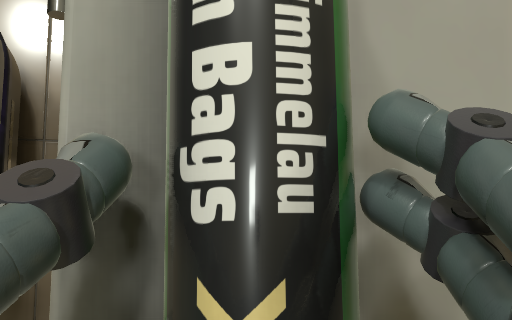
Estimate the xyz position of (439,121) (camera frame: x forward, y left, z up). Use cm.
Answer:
(10.5, -4.0, 0.8)

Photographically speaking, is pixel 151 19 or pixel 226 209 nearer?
pixel 226 209

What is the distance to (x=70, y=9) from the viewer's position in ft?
0.492

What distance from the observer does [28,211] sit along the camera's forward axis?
9.5 cm

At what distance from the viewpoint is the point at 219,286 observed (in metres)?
0.104

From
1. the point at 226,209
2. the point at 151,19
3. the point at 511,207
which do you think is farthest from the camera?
the point at 151,19

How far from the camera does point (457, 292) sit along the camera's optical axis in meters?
0.101

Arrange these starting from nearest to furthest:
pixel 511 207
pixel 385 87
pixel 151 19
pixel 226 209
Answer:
1. pixel 511 207
2. pixel 226 209
3. pixel 151 19
4. pixel 385 87

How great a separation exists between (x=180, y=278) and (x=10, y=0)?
1.082 m

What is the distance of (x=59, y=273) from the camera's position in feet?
0.457

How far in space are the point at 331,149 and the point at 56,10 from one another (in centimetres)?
19.3

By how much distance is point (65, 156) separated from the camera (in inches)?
4.60

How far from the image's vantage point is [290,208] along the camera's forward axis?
10.5cm

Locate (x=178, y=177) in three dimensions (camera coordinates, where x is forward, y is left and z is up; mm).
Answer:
(115, 19, -4)

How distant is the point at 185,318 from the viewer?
10.8cm

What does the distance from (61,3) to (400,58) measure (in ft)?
0.565

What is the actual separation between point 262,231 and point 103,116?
72 millimetres

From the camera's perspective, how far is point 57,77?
1009 mm

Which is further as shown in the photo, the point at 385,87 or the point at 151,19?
the point at 385,87

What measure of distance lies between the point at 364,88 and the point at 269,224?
0.291 ft

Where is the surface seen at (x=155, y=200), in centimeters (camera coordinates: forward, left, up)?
(14.9, 3.1, -1.3)

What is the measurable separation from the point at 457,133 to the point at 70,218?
0.083 m

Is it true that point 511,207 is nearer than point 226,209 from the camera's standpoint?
Yes
